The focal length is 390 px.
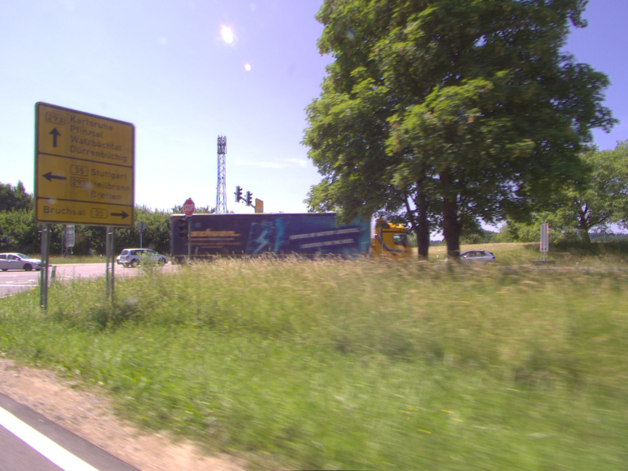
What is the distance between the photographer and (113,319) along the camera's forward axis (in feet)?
24.5

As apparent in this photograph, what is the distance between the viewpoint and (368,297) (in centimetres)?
684

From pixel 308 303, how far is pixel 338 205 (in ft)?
31.3

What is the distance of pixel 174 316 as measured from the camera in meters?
7.69

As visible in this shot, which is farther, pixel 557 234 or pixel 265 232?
pixel 557 234

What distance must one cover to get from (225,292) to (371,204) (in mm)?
6231

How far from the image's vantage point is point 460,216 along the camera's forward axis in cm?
1479

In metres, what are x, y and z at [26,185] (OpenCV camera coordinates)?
(-49.09, -8.20, 67.60)

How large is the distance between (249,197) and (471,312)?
31121mm

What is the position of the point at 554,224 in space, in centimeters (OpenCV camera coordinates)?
(2627, -112, 4120)

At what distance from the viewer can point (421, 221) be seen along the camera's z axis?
17.3 m

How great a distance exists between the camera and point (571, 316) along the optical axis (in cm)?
555

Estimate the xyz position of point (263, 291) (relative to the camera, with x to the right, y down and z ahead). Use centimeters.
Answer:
(-98, 105, 758)

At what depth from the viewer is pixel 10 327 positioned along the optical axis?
21.1ft

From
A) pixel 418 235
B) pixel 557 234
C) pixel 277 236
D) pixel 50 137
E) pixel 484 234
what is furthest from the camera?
pixel 557 234

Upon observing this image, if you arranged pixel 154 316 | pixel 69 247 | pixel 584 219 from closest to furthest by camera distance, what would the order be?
pixel 154 316 → pixel 584 219 → pixel 69 247

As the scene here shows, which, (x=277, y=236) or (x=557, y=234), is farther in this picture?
(x=557, y=234)

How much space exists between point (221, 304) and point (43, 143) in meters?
5.17

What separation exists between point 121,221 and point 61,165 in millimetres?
1669

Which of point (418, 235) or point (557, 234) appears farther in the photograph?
point (557, 234)

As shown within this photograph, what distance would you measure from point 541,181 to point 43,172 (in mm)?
11704

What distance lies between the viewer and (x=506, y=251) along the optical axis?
4491 centimetres

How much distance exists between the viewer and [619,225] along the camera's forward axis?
39350 mm
